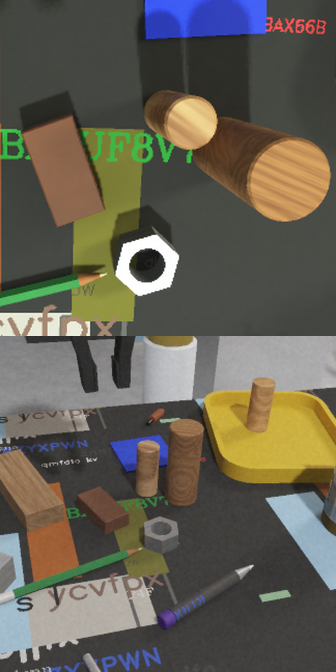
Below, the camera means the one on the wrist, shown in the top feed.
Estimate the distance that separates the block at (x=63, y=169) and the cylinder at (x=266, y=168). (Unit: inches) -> 4.2 in
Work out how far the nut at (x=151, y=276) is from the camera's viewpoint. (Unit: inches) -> 11.1 in
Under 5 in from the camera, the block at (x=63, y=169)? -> No
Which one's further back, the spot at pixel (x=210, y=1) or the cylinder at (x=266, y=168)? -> The spot at pixel (x=210, y=1)
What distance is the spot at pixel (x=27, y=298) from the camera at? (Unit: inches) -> 10.6 in
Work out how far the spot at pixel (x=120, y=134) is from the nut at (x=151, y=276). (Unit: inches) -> 3.3 in
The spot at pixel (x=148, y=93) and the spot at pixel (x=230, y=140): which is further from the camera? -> The spot at pixel (x=148, y=93)
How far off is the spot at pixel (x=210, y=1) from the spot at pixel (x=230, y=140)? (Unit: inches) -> 3.3 in
